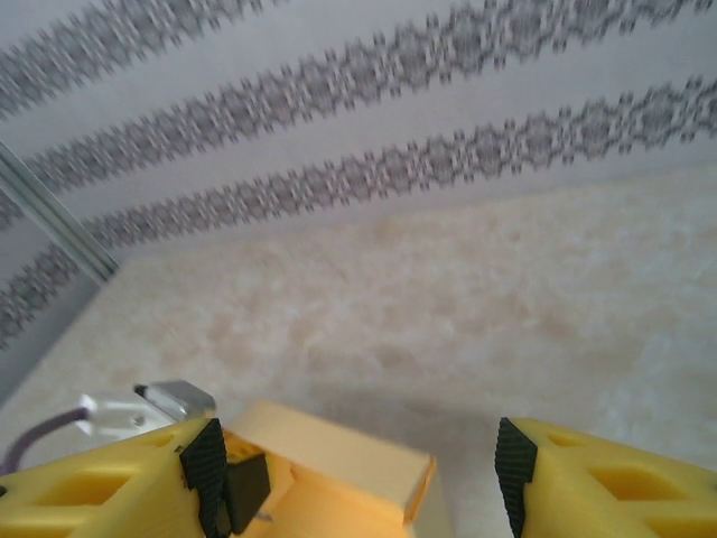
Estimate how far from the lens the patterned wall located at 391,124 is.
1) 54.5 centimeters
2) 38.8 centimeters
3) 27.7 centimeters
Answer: 1
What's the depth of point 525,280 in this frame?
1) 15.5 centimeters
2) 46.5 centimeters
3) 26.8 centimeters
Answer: 2
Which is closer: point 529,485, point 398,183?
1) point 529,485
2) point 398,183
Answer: 1
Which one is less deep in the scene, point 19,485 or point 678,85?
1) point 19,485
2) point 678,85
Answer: 1
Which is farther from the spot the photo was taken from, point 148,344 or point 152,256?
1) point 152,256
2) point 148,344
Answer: 1
